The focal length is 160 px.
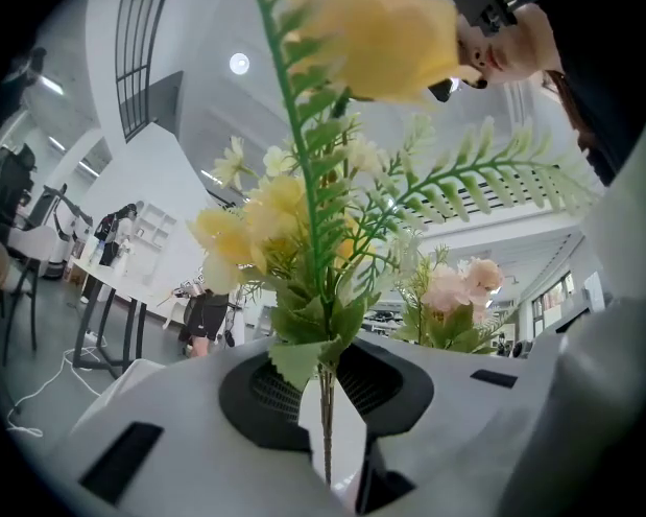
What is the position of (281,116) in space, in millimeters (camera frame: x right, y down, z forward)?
(-1116, -3835, 3294)

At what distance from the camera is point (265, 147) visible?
4.156 m

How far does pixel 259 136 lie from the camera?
379.0cm

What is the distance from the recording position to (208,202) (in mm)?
2678

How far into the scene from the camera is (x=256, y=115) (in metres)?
3.203

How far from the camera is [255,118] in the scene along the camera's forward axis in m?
3.282

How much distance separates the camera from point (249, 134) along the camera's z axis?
3.686 metres

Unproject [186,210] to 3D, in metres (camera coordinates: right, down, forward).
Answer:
(-2.541, -0.887, 2.305)

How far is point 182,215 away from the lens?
7.368ft

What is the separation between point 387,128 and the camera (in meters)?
3.167

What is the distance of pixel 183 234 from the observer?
7.481ft
